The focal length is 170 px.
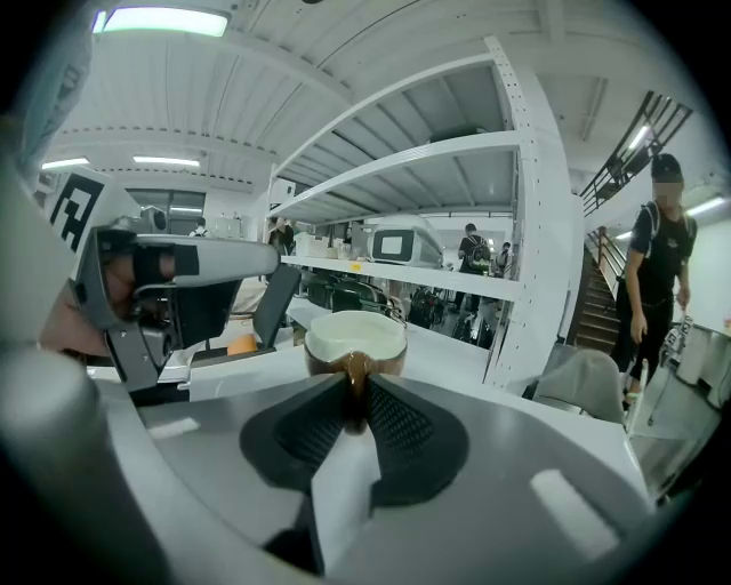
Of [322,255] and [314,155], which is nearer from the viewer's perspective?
[314,155]

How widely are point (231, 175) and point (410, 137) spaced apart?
442.4cm

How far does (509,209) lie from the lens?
2.303ft

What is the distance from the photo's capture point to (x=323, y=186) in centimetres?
82.8

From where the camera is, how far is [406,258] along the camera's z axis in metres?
0.718

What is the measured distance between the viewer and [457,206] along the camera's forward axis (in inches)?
35.11

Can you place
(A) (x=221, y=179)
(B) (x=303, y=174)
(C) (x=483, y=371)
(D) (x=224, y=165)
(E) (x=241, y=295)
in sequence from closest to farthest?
(C) (x=483, y=371) < (E) (x=241, y=295) < (B) (x=303, y=174) < (D) (x=224, y=165) < (A) (x=221, y=179)

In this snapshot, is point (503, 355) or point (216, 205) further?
point (216, 205)

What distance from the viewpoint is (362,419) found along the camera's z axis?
0.104 meters

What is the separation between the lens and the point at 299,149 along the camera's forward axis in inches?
40.10

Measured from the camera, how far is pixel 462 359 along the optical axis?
0.739 m

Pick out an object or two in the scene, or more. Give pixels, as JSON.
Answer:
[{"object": "cup", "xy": [356, 337]}, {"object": "person", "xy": [656, 264]}]

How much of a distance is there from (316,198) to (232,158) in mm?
3234

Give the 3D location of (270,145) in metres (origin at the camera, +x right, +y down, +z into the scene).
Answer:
(-1.547, -2.367, 2.148)

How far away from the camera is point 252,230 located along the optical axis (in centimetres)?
382.9

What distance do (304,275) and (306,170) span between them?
97.5 cm

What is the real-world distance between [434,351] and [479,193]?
818 millimetres

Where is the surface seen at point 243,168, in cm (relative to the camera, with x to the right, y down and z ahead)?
(-257.5, -258.5, 280.6)
